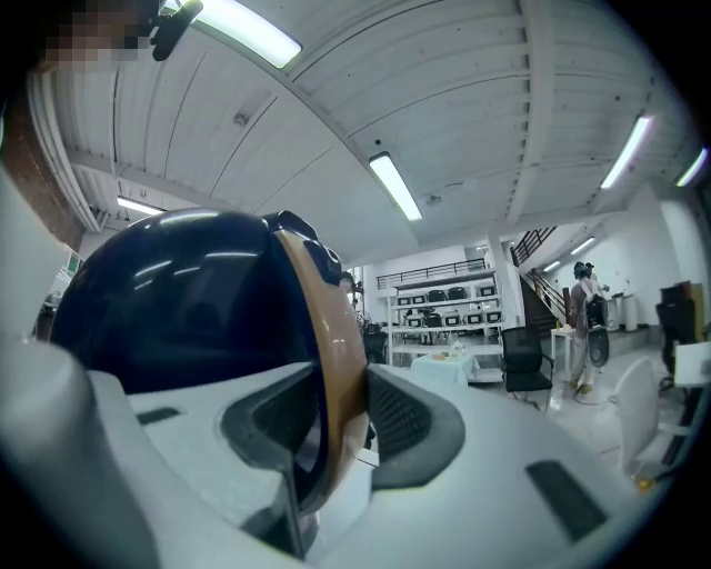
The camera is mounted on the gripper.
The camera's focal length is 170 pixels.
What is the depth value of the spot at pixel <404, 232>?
2943mm.
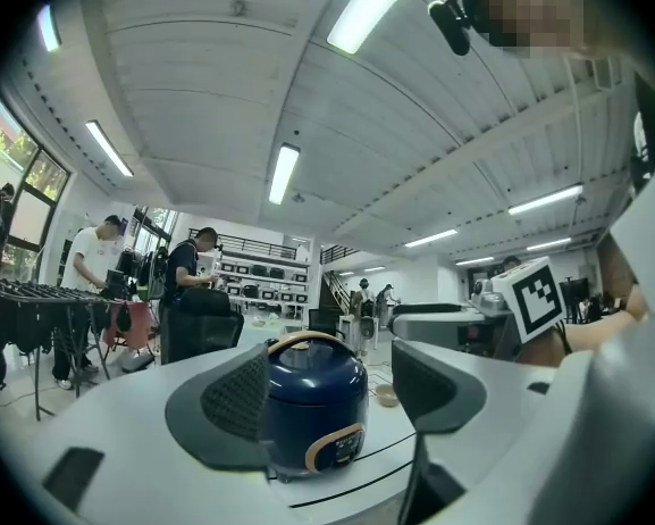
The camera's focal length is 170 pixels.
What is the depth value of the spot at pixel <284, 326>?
2569mm.
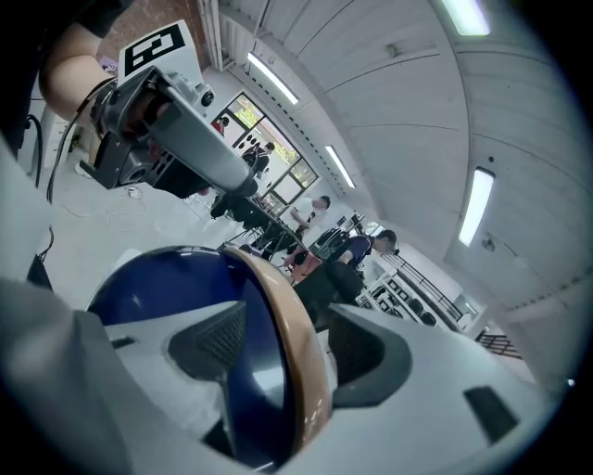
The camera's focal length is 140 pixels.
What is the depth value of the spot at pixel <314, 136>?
2981mm.
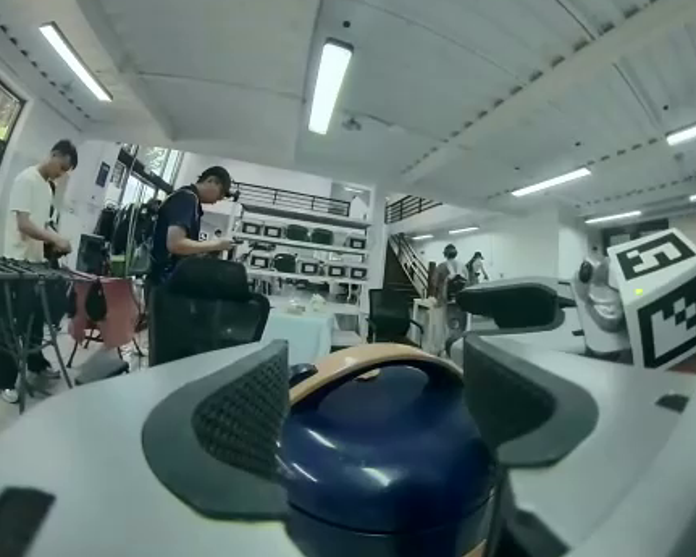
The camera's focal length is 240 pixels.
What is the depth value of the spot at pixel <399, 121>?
2231mm.
